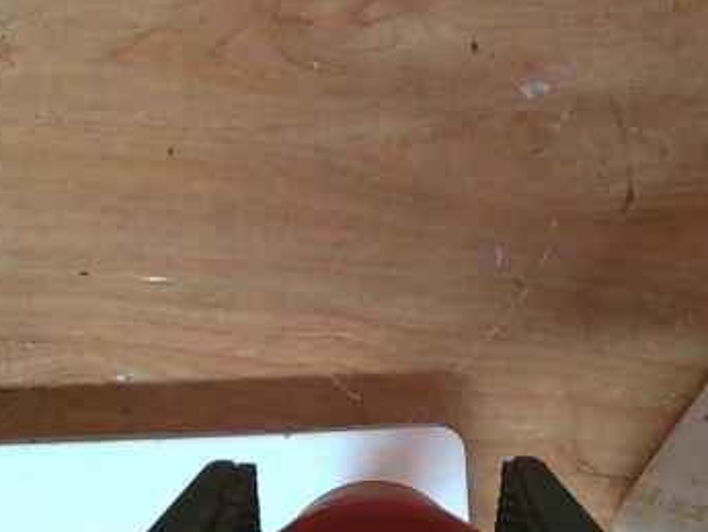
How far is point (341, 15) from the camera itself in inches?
7.83

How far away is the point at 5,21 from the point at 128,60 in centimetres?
3.4

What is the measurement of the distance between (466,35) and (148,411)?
0.388ft

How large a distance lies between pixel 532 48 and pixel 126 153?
104 mm

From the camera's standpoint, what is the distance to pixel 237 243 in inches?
7.44

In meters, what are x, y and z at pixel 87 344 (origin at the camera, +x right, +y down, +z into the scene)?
(-0.061, 0.018, 0.185)

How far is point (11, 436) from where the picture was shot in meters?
0.181

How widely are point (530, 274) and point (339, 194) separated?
0.161ft

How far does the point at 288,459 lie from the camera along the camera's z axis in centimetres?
16.6

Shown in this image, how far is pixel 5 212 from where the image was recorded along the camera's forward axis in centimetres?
19.0

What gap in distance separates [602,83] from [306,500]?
0.121 m

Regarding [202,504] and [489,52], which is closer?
[202,504]

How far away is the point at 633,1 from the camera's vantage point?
19.9 cm

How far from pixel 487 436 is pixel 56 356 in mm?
100

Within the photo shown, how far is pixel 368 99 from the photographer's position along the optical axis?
19.5cm

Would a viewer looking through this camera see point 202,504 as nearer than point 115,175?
Yes

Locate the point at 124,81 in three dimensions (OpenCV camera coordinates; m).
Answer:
(-0.057, -0.046, 0.196)

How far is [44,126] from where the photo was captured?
0.194 meters

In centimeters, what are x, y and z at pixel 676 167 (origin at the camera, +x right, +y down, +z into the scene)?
(7.9, -2.4, 19.2)

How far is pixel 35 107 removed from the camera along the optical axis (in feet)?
0.639

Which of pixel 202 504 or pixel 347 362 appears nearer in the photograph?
pixel 202 504
